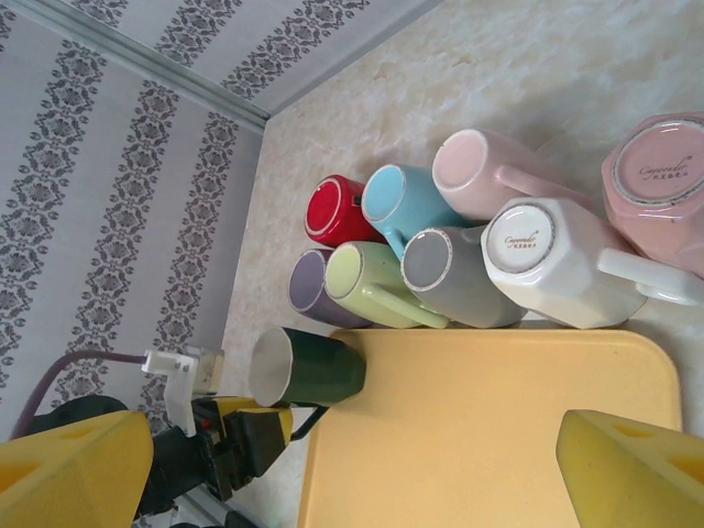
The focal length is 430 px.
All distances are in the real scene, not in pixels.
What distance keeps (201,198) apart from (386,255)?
593 mm

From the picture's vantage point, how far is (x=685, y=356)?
28.0 centimetres

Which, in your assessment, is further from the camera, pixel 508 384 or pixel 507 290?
pixel 508 384

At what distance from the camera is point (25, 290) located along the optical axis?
26.73 inches

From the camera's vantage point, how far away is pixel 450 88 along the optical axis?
1.686 feet

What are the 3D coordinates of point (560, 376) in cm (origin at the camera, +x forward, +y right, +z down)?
(33.2, 16.1, 8.4)

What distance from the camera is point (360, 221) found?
0.486 metres

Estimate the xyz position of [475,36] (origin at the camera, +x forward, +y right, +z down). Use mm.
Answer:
(502, 144, -271)

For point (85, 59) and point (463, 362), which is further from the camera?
point (85, 59)

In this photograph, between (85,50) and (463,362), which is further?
(85,50)

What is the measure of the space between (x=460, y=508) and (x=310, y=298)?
245mm

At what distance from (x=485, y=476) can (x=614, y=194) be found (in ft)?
0.817

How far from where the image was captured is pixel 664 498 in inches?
2.52

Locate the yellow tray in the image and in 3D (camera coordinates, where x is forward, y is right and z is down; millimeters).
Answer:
(495, 440), at (359, 119, 143)

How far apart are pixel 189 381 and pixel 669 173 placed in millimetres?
371

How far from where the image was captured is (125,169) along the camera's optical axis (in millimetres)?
789

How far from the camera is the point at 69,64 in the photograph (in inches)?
29.17

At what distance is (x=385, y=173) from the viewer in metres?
0.399
